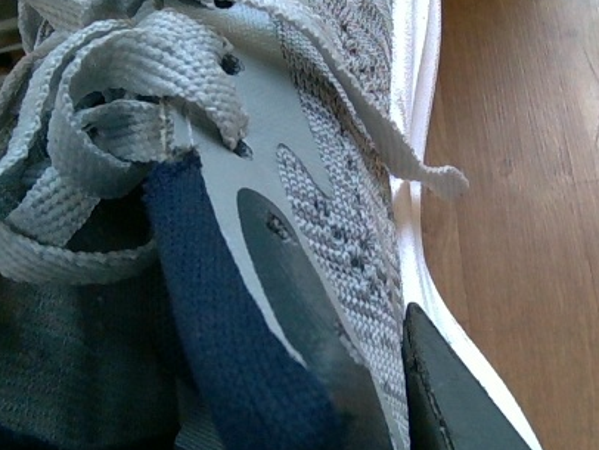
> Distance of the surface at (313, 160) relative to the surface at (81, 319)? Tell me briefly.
Estimated: 4.5 centimetres.
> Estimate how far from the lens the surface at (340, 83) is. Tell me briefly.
It's 9.1 centimetres away.
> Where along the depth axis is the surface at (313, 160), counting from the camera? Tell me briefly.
8.0 centimetres from the camera.
